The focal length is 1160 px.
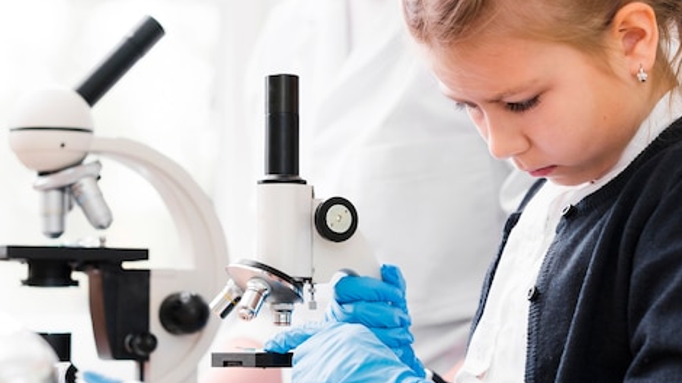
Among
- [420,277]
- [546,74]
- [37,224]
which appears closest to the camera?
[546,74]

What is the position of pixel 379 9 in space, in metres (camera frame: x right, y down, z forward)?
(0.07, -0.33, 2.11)

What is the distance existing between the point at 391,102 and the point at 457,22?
910mm

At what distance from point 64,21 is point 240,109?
537mm

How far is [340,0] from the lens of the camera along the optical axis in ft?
7.13

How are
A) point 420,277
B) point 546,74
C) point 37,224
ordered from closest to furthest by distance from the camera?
point 546,74 → point 420,277 → point 37,224

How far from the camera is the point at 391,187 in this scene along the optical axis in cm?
193

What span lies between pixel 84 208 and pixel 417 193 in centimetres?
59

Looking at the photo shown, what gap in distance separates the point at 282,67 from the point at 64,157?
82 cm

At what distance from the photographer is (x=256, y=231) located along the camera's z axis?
1203 mm

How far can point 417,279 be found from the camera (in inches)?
74.4

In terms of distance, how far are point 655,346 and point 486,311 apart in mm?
358

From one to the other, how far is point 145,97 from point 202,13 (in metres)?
0.29

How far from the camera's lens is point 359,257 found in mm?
1234

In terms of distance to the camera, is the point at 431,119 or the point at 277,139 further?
the point at 431,119

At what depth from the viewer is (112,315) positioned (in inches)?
61.6

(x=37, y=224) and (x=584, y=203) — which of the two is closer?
(x=584, y=203)

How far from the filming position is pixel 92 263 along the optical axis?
158 cm

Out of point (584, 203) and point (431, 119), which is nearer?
point (584, 203)

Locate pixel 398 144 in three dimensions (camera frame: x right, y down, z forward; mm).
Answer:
(96, -79, 1945)

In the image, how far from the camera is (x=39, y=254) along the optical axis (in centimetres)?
149

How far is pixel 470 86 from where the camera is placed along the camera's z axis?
1.09m

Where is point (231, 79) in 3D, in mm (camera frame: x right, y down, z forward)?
(-309, -317, 3257)
